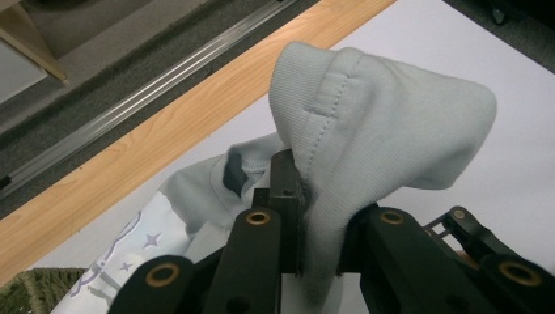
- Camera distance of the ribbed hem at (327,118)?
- 0.089 m
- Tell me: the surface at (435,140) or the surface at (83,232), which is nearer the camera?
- The surface at (435,140)
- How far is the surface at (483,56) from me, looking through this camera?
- 0.381 m
